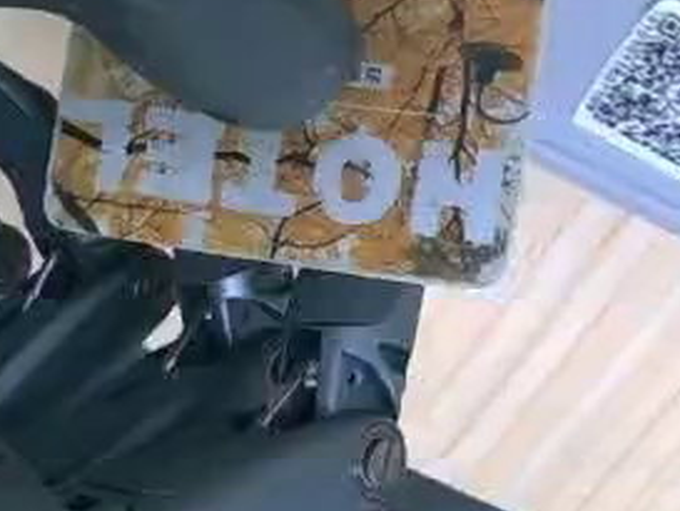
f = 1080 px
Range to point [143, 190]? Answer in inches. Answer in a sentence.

Along the camera's viewing axis, point [143, 190] is 5.2 in out.

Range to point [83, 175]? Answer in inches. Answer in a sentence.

Along the camera's viewing axis, point [83, 175] is 5.2 in out.

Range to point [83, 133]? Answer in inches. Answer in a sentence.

Along the camera's viewing axis, point [83, 133] is 5.2 in out.

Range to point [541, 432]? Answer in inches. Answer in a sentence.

Along the camera's viewing axis, point [541, 432] is 9.0 in out.

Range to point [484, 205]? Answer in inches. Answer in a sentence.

Along the camera's viewing axis, point [484, 205] is 5.1 in out.

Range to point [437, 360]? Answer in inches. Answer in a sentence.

Along the camera's viewing axis, point [437, 360] is 8.7 in out.

